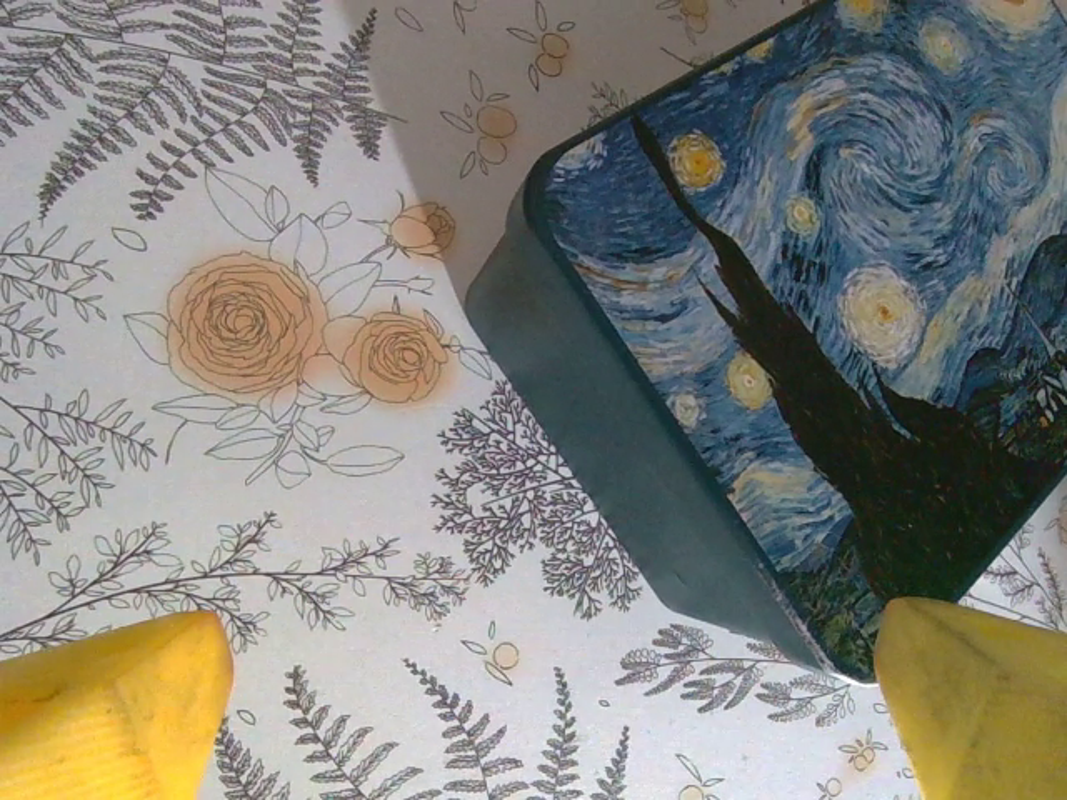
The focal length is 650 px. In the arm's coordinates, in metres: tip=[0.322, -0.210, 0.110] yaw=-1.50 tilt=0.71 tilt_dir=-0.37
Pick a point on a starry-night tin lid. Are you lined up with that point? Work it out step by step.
Starry-night tin lid: pixel (817, 240)
Where the gripper would land, going straight down: (437, 581)
Error right in the picture ≈ 0.070 m
Error up in the picture ≈ 0.076 m
Picture right, in the arm's axes = (cos(yaw), sin(yaw)) = (cos(-1.50), sin(-1.50)) = (0.071, -0.997)
Picture up, in the arm's axes = (-sin(yaw), cos(yaw)) = (0.997, 0.071)
Move = error right * picture right + error up * picture up = 0.070 * (0.071, -0.997) + 0.076 * (0.997, 0.071) = (0.081, -0.064) m
New position = tip + move = (0.322, -0.210) + (0.081, -0.064) = (0.403, -0.274) m
Distance to move = sqrt(0.081^2 + (-0.064)^2) = 0.103 m
Lined up (within 0.02 m)? 0.103 >= 0.02, so no
